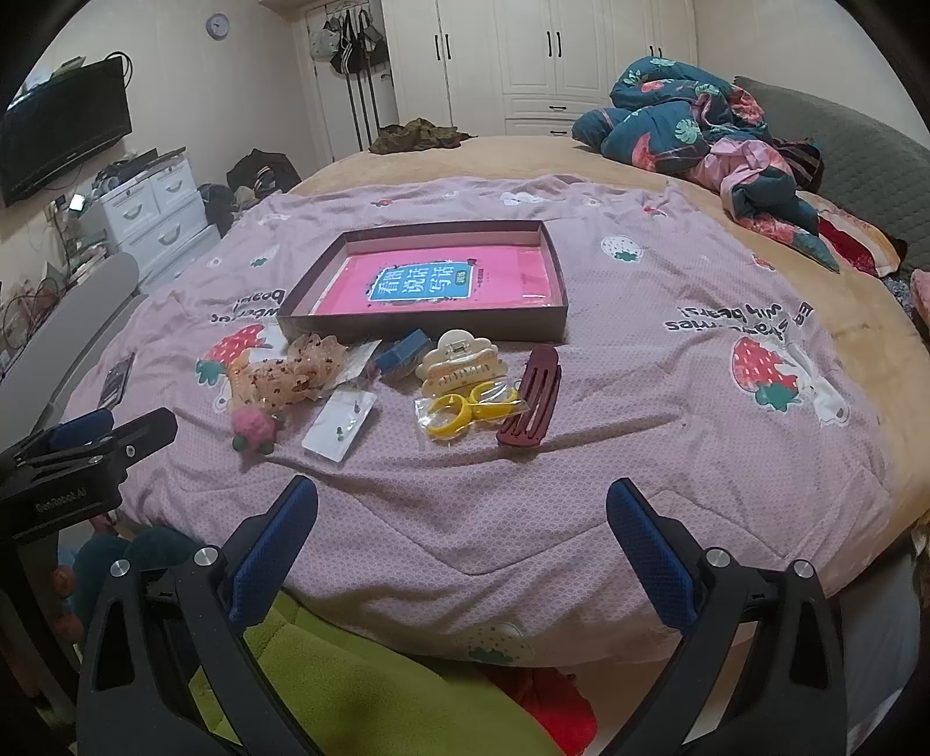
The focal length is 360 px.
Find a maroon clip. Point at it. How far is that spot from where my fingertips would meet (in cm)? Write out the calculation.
Where the fingertips would meet: at (465, 480), depth: about 12.9 cm
Maroon clip: at (532, 399), depth: about 27.0 cm
Ahead = object depth - fingertip depth = 27.0 - 12.9 = 14.1 cm
Right of the fingertips: about 5.3 cm
Down from the fingertips: about -2.3 cm
Straight-line distance = sqrt(ahead^2 + right^2 + down^2) = sqrt(14.1^2 + 5.3^2 + (-2.3)^2) = 15.2 cm
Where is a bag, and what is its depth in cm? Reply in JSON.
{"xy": [465, 410], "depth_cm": 26.3}
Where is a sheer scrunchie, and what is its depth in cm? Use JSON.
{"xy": [290, 372], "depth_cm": 29.2}
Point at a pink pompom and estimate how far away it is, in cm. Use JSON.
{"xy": [252, 427], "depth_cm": 24.8}
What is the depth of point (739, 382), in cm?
26.4
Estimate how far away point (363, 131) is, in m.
2.688
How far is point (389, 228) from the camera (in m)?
0.493
